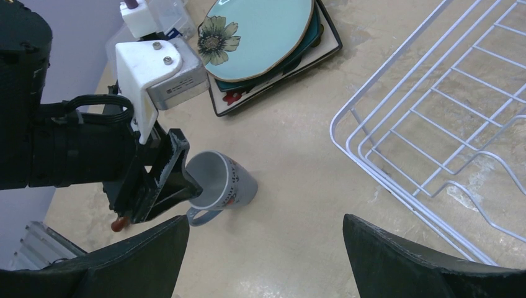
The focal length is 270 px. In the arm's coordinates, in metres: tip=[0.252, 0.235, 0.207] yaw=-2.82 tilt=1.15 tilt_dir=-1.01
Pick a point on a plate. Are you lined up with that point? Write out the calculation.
Plate: at (252, 30)
Where the gripper would land if lowered vertically: (344, 235)
Error right in the picture ≈ -0.098 m
Error up in the picture ≈ 0.306 m
Picture right, in the arm's axes = (cos(yaw), sin(yaw)) = (cos(-2.82), sin(-2.82)) = (-0.949, -0.316)
Picture up, in the arm's axes = (-sin(yaw), cos(yaw)) = (0.316, -0.949)
Move = error right × picture right + error up × picture up = -0.098 × (-0.949, -0.316) + 0.306 × (0.316, -0.949) = (0.190, -0.259) m
Target = tip + move = (0.252, 0.235) + (0.190, -0.259) = (0.442, -0.024) m
Length of the move = √(0.190² + (-0.259)²) = 0.321 m
Lined up (within 0.02 m)? 0.321 ≥ 0.02, so no
